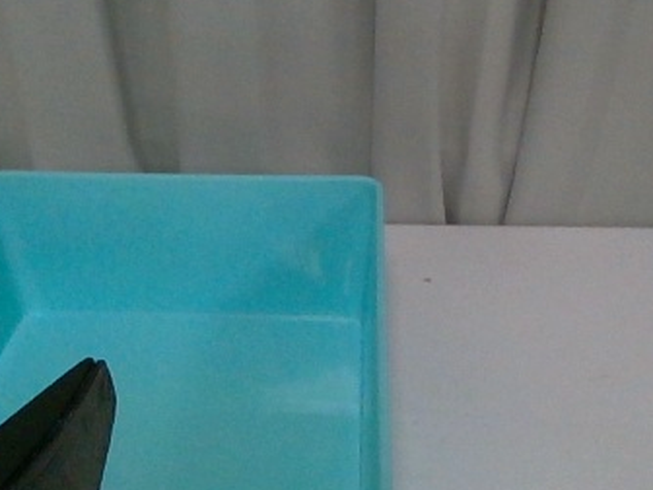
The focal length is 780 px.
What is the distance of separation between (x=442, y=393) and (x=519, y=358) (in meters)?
0.06

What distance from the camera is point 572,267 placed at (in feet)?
1.82

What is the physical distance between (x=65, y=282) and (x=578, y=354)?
0.33 meters

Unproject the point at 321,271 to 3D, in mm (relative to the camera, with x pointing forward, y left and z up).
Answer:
(493, 3, -16)

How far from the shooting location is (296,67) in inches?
20.52

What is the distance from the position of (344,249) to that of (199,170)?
0.486 ft

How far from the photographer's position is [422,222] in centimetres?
60.3

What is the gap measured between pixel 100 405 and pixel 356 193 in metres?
0.37

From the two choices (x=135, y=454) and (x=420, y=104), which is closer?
(x=135, y=454)

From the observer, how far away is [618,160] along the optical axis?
0.56 meters

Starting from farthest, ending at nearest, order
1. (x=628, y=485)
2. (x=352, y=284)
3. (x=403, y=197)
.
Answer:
(x=403, y=197), (x=352, y=284), (x=628, y=485)

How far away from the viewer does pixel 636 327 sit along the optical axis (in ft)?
1.65

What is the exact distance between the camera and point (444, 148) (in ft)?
1.84

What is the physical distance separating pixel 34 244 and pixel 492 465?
30.1 centimetres

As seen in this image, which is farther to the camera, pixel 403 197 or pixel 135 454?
pixel 403 197

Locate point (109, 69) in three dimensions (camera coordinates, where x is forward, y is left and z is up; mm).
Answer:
(510, 143, 116)

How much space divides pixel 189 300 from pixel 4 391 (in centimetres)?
12.0

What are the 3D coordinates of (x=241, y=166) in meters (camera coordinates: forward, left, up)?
(0.570, 0.062, 0.058)

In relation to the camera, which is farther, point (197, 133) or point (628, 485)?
point (197, 133)

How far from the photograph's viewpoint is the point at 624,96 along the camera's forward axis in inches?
20.37

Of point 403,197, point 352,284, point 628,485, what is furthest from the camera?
point 403,197

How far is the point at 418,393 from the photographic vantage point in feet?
1.49

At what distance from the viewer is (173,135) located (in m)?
0.56
